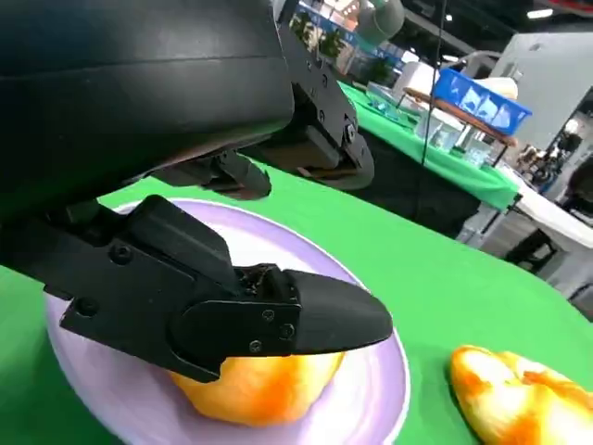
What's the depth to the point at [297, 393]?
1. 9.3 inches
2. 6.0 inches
2
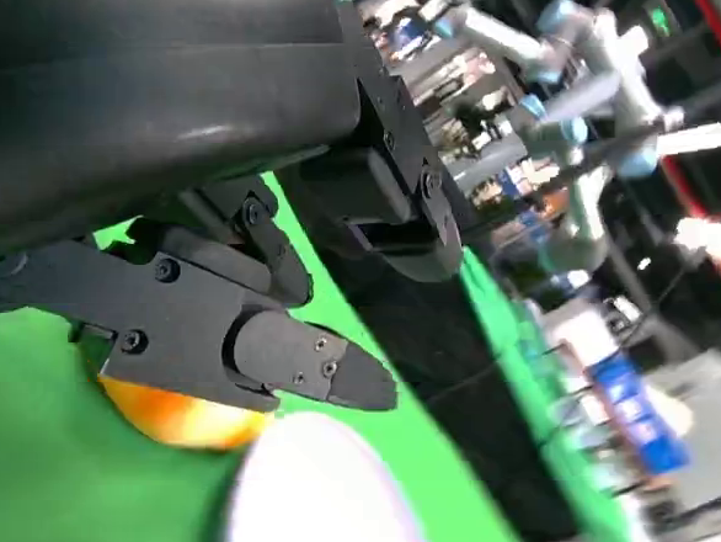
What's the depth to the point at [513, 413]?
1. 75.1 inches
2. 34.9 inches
2
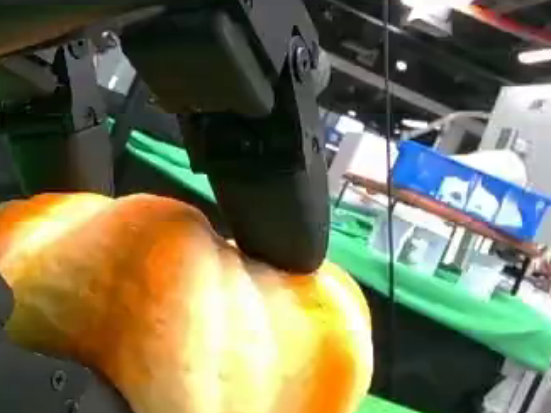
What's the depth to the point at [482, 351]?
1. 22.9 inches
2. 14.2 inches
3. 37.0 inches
3
